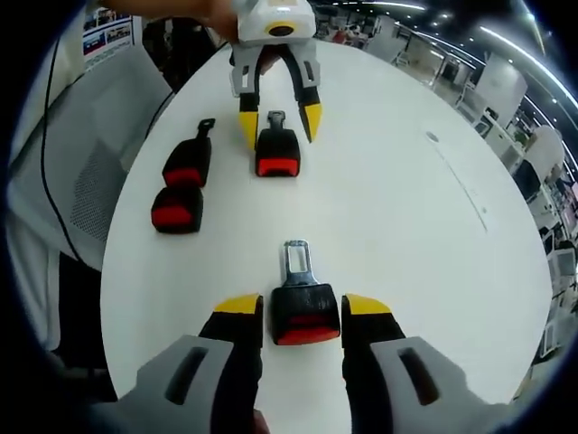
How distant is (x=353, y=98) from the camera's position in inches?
15.91

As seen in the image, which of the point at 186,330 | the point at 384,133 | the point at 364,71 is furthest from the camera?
the point at 364,71

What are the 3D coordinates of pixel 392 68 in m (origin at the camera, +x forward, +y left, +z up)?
(0.805, -0.602, 0.913)

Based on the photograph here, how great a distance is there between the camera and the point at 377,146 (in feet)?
0.97

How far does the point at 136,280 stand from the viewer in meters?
0.14

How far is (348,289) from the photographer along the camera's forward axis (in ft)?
0.53

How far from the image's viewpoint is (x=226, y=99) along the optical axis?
0.33m

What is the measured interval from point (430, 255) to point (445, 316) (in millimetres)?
81

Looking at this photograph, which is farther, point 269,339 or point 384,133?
point 384,133

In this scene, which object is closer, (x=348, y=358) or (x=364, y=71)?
(x=348, y=358)

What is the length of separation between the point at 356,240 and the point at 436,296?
124 millimetres

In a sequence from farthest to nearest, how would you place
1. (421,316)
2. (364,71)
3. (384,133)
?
(364,71), (384,133), (421,316)

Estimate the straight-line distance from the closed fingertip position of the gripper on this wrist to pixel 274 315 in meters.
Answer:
0.02

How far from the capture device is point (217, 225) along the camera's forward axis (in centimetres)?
18.2

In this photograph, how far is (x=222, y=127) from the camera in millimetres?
273

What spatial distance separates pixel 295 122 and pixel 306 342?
0.31 metres

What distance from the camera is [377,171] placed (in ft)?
0.84

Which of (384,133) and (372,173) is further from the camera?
(384,133)

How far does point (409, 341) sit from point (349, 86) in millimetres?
601

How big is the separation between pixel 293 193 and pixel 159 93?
0.42 m

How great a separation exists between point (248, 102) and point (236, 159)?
7.9cm

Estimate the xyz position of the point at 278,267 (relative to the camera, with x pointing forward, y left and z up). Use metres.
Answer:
(0.167, 0.015, -0.046)

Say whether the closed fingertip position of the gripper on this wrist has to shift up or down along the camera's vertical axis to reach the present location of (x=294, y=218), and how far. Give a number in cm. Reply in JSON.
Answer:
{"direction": "up", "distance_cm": 6.0}

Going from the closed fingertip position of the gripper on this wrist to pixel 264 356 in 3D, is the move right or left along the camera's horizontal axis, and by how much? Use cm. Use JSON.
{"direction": "left", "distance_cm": 2.9}

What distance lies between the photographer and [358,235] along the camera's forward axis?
0.640 feet

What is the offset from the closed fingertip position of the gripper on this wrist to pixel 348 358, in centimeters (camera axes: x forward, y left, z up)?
(-5.5, -2.1, -0.6)

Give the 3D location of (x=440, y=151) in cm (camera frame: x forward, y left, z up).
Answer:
(35.0, -35.5, 15.8)
